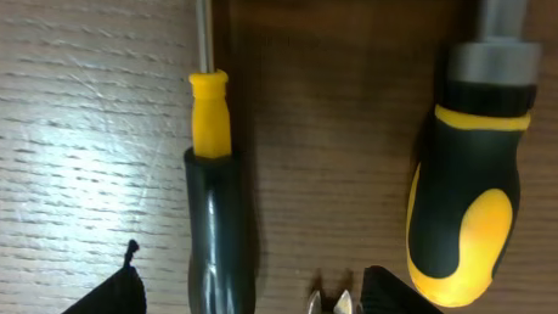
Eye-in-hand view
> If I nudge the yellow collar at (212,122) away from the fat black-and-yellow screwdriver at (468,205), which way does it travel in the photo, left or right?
left
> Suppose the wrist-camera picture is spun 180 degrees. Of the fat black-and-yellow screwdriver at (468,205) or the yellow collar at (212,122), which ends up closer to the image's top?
the fat black-and-yellow screwdriver
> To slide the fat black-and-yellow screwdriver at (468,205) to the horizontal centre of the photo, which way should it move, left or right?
left
